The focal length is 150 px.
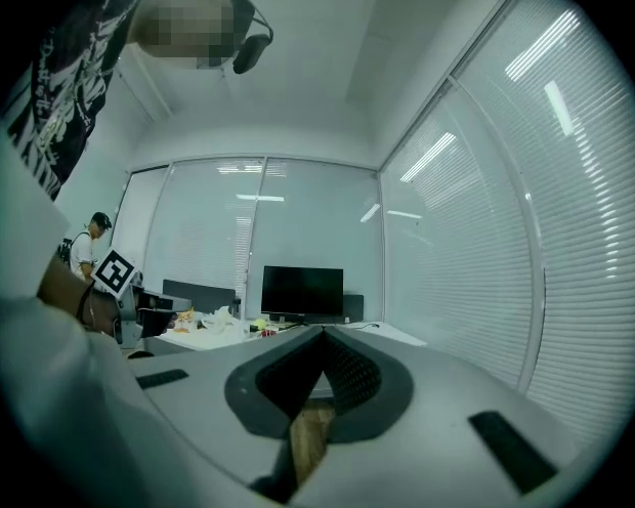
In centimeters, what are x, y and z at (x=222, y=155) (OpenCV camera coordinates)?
(-109.7, -113.4, 143.9)

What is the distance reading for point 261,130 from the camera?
156.8 cm

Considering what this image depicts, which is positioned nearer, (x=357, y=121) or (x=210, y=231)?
(x=210, y=231)

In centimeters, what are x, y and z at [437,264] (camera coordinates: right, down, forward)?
(74.0, 6.8, 80.5)

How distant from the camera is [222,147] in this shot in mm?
1479

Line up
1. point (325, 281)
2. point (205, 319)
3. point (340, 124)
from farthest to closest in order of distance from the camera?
point (340, 124) → point (325, 281) → point (205, 319)

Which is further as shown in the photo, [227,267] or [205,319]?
[227,267]

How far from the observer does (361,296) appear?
1322 millimetres

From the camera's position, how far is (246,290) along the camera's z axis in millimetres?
1268

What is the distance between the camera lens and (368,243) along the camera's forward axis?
1467 mm

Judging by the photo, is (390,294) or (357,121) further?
(357,121)

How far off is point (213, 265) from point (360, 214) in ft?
4.930

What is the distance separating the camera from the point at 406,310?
3.471 ft

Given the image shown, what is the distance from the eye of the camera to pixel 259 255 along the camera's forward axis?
1335 mm

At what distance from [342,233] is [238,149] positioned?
1.565 m

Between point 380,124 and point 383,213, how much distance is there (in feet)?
4.010

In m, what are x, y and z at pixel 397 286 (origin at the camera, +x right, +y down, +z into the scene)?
(0.681, 0.276, 1.207)

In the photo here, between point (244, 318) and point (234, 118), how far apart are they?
8.244 feet

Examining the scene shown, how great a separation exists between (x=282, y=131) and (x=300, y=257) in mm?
1589

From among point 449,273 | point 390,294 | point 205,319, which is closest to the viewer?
point 449,273

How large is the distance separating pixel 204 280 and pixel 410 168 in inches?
81.32

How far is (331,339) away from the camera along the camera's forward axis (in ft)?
0.307

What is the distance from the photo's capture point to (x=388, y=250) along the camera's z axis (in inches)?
55.22
